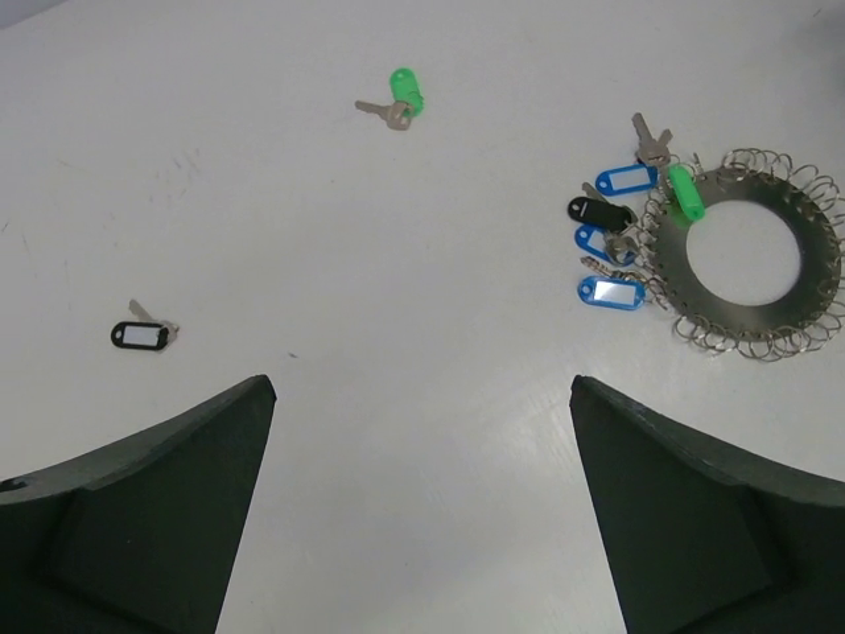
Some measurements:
Is the blue tag at column 597, row 291 positioned to the left or right of the gripper in this frame?
[A] left
[B] right
=> B
How far is it, along the gripper's heading, from the fingertips to the green-tagged key at column 684, row 188?
[A] 9.7 in
[B] 1.6 in
[C] 5.4 in
[D] 2.9 in
=> A
Estimate how far the small key at column 394, row 115 sits to the left or right of the gripper tips.
[A] 1.0 in to the right
[B] 1.0 in to the left
=> B
In the left-right direction, how far is the black-tagged key at column 609, row 217 from the fingers?
[A] 5.7 in to the left
[B] 5.7 in to the right
=> B
gripper pushed 10 in where it points... still short of the small key at column 394, row 115?
[A] No
[B] Yes
=> B
how far ahead along the gripper direction is the black-tagged key at column 609, row 217
[A] 9.3 in
[B] 16.9 in
=> A
